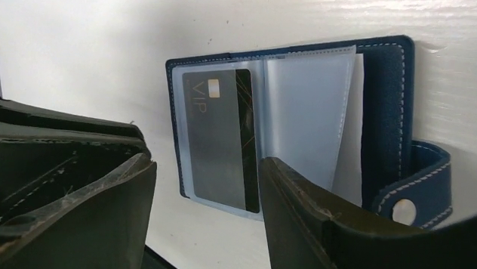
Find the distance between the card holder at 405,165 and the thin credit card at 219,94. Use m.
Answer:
0.106 m
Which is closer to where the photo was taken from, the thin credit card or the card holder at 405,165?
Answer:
the card holder
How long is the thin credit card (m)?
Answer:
0.087 m
